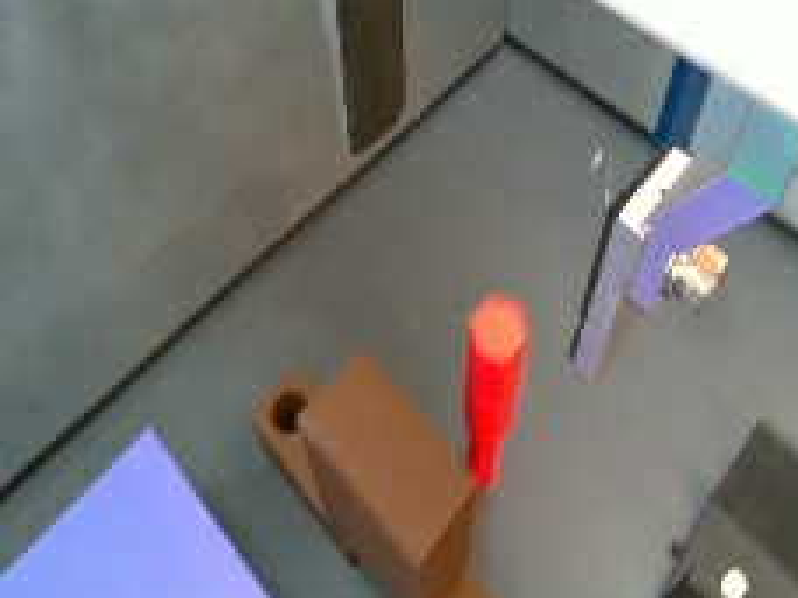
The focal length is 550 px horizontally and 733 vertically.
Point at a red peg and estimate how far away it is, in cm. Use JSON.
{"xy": [495, 351], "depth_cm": 20.8}
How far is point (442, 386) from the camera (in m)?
0.319
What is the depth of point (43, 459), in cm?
29.4
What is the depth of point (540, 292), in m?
0.350
